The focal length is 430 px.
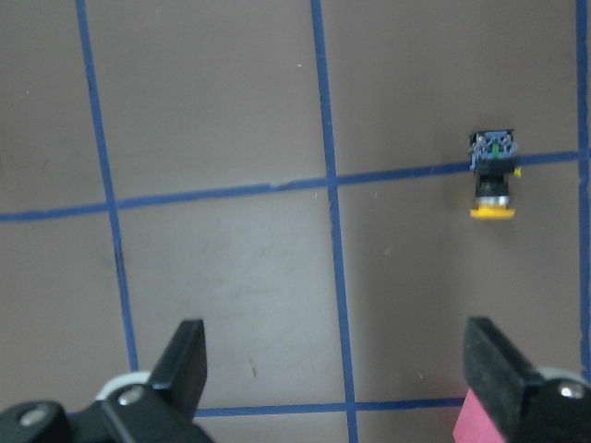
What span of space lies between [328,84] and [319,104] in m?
0.021

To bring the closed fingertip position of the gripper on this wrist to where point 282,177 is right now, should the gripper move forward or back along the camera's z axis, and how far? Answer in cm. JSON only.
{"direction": "forward", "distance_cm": 27.9}

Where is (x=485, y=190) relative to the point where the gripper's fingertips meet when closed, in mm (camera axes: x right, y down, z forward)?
(155, -66, 235)

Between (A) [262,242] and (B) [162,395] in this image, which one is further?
(A) [262,242]

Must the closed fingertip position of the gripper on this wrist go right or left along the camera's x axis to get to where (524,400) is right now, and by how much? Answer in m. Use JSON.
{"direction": "right", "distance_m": 0.041}

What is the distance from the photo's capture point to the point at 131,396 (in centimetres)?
9.7

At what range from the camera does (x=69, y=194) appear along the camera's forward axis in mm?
466

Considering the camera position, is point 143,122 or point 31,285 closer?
point 143,122

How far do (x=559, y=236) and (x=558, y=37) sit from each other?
7.33 inches

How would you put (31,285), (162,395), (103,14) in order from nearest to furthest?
(162,395)
(103,14)
(31,285)

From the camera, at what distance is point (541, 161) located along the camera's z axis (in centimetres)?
41.1

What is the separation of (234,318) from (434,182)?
9.98 inches

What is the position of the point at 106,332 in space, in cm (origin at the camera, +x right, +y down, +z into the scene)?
(-22.2, 12.7, 48.7)

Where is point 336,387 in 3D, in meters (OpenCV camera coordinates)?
(0.037, 0.181, 0.467)

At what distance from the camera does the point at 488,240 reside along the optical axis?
0.427m

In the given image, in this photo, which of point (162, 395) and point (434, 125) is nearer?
point (162, 395)

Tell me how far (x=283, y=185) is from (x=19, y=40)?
313mm

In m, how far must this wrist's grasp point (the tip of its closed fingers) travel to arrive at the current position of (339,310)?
0.301

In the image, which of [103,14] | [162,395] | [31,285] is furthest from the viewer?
[31,285]

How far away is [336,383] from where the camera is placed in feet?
1.531

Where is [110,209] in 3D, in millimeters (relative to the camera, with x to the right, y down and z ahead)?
(-207, -11, 463)

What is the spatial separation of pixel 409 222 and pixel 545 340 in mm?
182

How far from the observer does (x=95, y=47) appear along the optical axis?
438mm

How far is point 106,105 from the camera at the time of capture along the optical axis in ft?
1.463

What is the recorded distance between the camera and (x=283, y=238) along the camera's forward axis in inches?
17.65

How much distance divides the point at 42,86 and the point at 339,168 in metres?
0.321

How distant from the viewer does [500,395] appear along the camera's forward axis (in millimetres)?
115
